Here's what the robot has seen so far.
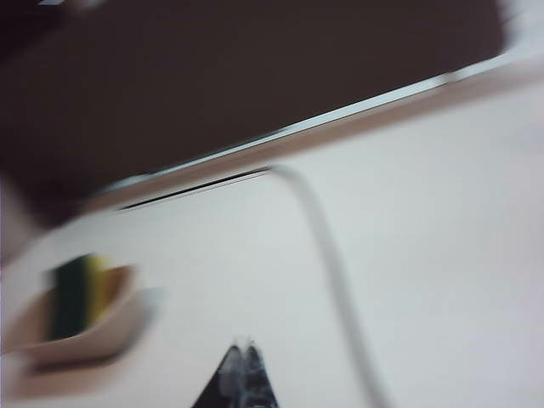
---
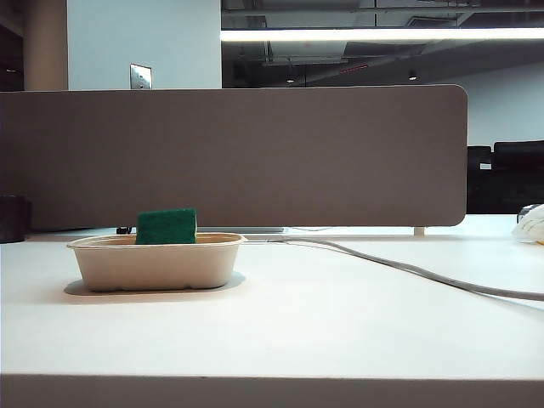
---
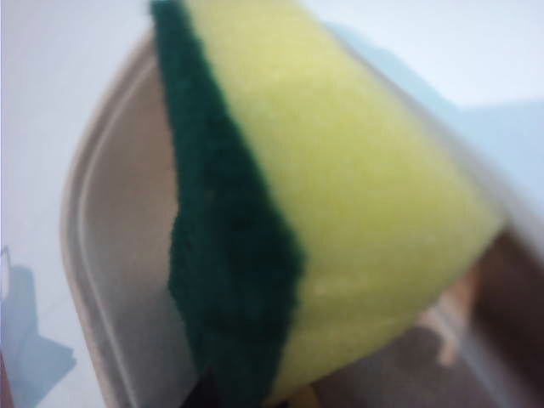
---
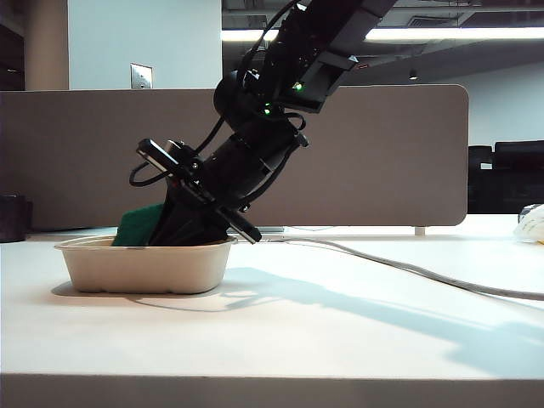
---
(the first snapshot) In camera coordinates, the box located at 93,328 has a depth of 0.375 m.
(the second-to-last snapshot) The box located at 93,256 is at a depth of 0.215 m.
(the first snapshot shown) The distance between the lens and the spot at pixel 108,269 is 0.454 m.
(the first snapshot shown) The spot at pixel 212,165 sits 0.830 m from the camera.
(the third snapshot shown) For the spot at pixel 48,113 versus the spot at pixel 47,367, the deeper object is the spot at pixel 48,113.
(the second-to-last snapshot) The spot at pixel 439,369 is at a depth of 0.110 m.
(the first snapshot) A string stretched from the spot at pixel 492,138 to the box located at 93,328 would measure 0.463 m.
